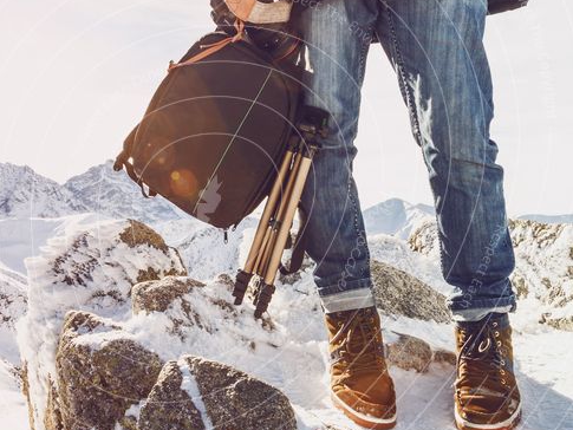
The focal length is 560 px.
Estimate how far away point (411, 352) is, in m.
2.789
